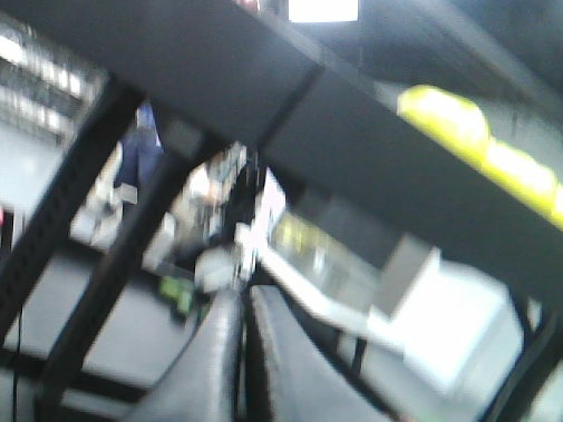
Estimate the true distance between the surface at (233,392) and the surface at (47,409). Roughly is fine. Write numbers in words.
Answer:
Eighty-six centimetres
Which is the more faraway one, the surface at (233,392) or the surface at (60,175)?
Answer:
The surface at (60,175)
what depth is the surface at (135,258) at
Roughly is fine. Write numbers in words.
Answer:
Eighty-two centimetres
